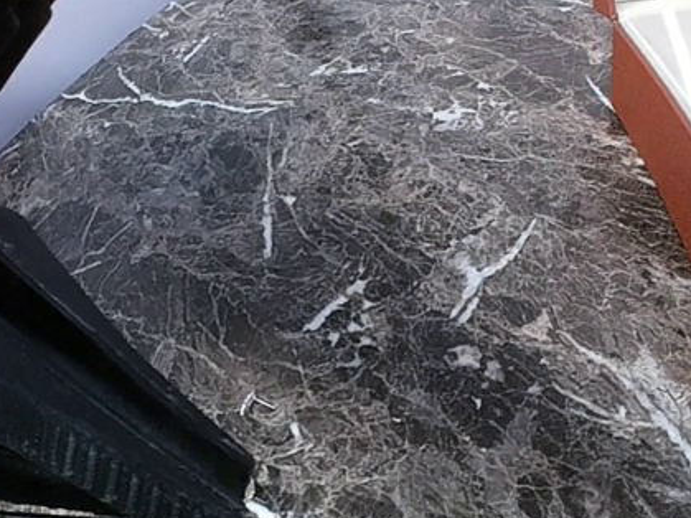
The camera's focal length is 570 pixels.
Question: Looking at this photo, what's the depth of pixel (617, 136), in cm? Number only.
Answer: 29.6

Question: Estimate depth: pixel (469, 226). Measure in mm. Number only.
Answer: 287

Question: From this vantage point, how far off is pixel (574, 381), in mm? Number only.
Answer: 226

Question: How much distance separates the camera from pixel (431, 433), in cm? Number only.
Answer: 23.0

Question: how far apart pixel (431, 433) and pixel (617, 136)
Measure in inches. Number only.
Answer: 7.8

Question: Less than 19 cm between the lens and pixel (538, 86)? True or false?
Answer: false

